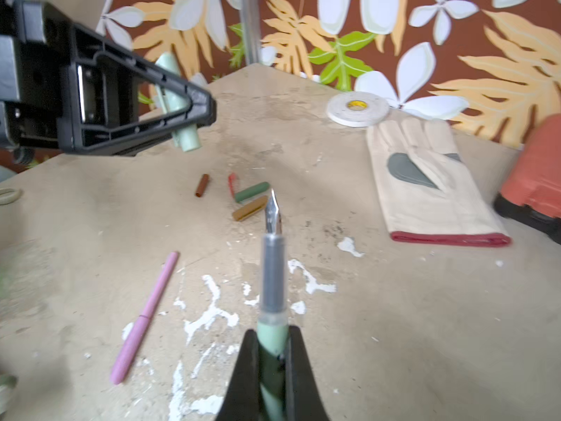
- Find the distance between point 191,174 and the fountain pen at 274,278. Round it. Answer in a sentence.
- The Euclidean distance from point 191,174 to the fountain pen at 274,278 measures 37 centimetres.
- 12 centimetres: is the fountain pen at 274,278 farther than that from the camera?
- no
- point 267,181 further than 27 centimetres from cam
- yes
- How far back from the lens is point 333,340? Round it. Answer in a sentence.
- By my estimate, point 333,340 is 24 centimetres from the camera.
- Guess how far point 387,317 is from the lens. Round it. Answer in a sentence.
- Seen from the camera, point 387,317 lies at a depth of 25 centimetres.
